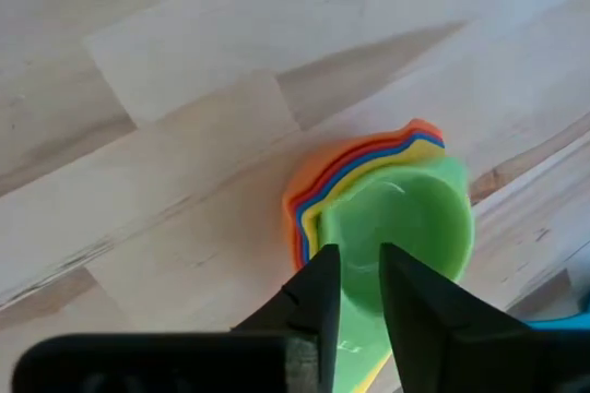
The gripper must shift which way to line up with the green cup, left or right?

Right

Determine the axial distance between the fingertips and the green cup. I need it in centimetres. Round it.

5 centimeters

